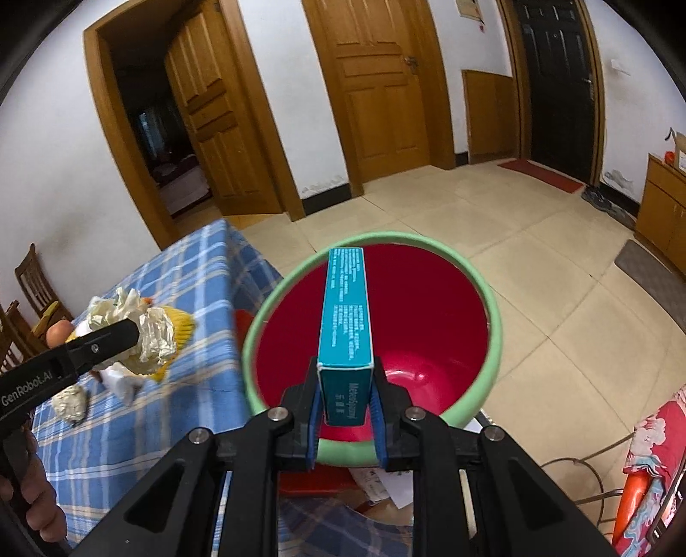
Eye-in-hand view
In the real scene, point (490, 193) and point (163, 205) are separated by 7.3 feet, point to point.
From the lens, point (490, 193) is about 4.8 feet away.
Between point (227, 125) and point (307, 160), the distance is 2.3 feet.
